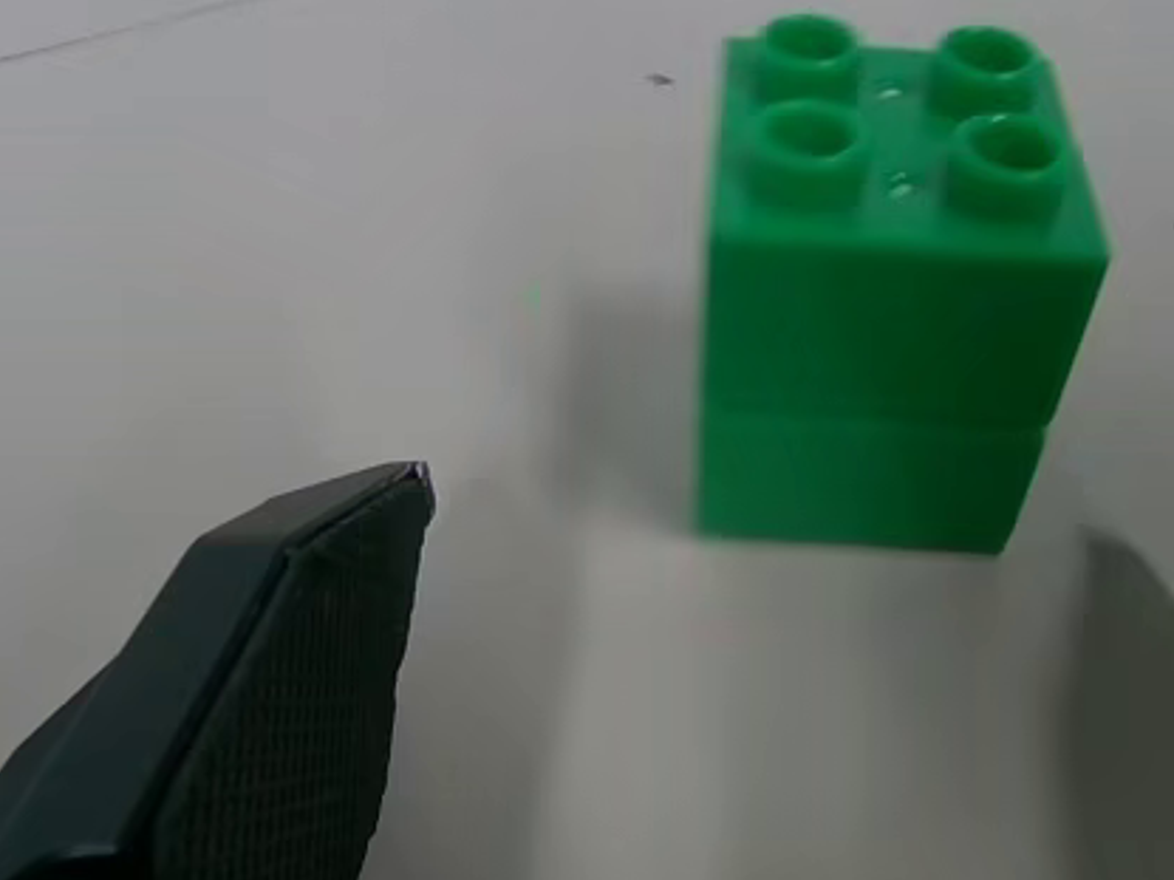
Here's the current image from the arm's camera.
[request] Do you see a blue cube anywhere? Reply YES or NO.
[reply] NO
